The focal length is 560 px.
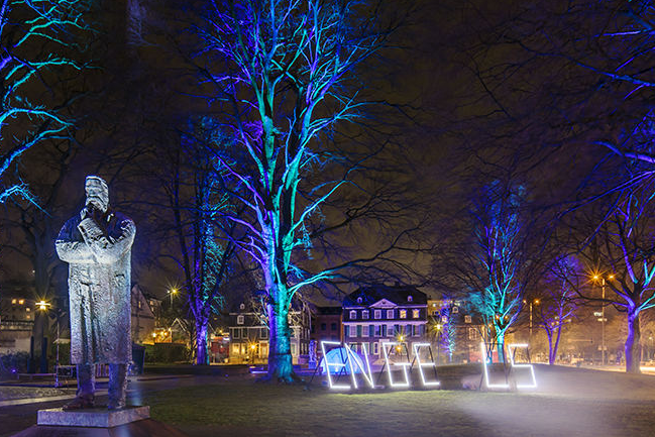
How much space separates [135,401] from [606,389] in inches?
646

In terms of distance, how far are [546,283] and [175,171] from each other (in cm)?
2949

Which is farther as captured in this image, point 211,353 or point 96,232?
point 211,353

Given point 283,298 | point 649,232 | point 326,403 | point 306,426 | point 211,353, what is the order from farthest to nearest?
point 211,353 → point 649,232 → point 283,298 → point 326,403 → point 306,426

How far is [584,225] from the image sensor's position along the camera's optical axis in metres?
19.2

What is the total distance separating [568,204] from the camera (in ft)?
43.0

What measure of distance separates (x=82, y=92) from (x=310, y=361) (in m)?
36.2

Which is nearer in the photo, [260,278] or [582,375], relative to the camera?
[582,375]

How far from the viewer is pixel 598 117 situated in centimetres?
1133

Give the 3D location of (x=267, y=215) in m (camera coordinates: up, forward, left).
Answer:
(0.10, 20.36, 2.20)

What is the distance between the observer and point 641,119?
1234 centimetres

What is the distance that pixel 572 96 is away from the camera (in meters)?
11.8

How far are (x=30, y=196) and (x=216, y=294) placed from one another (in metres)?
17.4

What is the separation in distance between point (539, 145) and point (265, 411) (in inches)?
331

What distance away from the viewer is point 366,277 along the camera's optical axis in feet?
65.2

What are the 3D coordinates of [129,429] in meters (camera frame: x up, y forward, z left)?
(-2.86, 7.32, 2.68)

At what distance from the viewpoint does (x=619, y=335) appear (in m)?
79.9

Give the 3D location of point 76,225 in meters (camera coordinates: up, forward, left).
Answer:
(-0.10, 7.69, 3.55)

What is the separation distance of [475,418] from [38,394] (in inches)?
529

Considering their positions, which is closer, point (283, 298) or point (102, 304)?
point (102, 304)

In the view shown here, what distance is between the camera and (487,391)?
18.2 metres

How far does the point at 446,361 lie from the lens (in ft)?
223

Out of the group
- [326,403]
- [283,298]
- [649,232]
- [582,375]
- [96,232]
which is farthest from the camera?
[649,232]
